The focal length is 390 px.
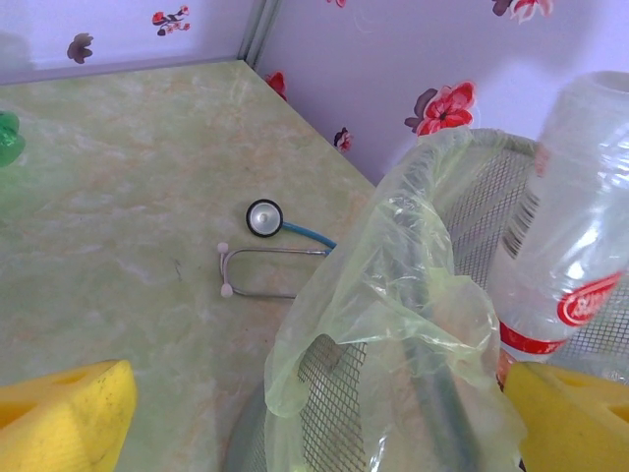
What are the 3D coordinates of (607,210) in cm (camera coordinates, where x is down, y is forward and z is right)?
(-1.0, 15.9, 12.2)

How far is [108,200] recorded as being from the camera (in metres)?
0.406

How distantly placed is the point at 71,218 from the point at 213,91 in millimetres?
319

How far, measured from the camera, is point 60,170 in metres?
0.401

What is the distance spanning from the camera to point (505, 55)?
20.29 inches

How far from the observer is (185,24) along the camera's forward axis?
23.16 inches

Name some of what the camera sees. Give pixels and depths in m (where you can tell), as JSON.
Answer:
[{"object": "stethoscope", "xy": [270, 251], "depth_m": 0.456}, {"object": "thin bag", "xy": [393, 295]}]

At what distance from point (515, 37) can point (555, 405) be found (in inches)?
22.06

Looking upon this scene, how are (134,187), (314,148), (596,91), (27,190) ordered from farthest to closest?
(314,148)
(134,187)
(27,190)
(596,91)

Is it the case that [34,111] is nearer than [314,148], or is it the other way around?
[34,111]

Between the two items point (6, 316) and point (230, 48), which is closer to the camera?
point (6, 316)

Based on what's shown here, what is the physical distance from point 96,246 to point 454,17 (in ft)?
1.760

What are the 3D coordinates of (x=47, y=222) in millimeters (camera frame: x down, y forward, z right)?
(-12, 362, -253)

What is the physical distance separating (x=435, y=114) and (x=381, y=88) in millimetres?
101

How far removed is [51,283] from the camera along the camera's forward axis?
0.332 m

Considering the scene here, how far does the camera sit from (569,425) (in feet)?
0.233

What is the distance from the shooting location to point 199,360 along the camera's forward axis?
1.140 feet

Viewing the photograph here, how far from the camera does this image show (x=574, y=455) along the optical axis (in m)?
0.070
